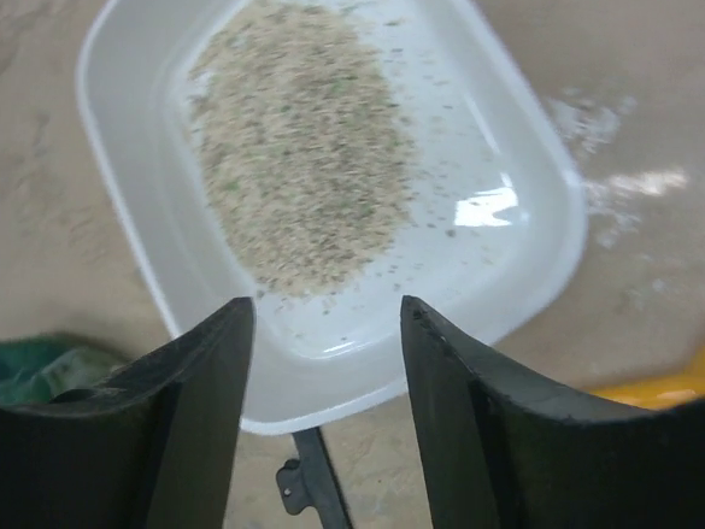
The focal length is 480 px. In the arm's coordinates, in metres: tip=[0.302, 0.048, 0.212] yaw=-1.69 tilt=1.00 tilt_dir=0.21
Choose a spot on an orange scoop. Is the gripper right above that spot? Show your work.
Orange scoop: at (665, 391)
Going straight down, the gripper lands at: (455, 284)
Error right in the picture ~ 0.120 m
Error up in the picture ~ -0.059 m
Picture right, in the arm's axes = (cos(yaw), sin(yaw)) = (cos(-1.69), sin(-1.69)) = (-0.119, -0.993)
Picture up, in the arm's axes = (-sin(yaw), cos(yaw)) = (0.993, -0.119)
Move = error right * picture right + error up * picture up = 0.120 * (-0.119, -0.993) + (-0.059) * (0.993, -0.119) = (-0.073, -0.112) m
Target = tip + move = (0.302, 0.048) + (-0.073, -0.112) = (0.229, -0.064) m
Length of the move = sqrt((-0.073)**2 + (-0.112)**2) = 0.134 m
Lined up (within 0.02 m)? 0.134 >= 0.02, so no
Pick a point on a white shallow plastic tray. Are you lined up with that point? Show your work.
White shallow plastic tray: at (489, 248)
Going straight down, the gripper lands at: (455, 284)
Error right in the picture ~ 0.023 m
Error up in the picture ~ 0.025 m
Picture right, in the arm's axes = (cos(yaw), sin(yaw)) = (cos(-1.69), sin(-1.69)) = (-0.119, -0.993)
Picture up, in the arm's axes = (-sin(yaw), cos(yaw)) = (0.993, -0.119)
Move = error right * picture right + error up * picture up = 0.023 * (-0.119, -0.993) + 0.025 * (0.993, -0.119) = (0.022, -0.026) m
Target = tip + move = (0.302, 0.048) + (0.022, -0.026) = (0.324, 0.022) m
Length of the move = sqrt(0.022**2 + (-0.026)**2) = 0.034 m
Lined up (within 0.02 m)? 0.034 >= 0.02, so no
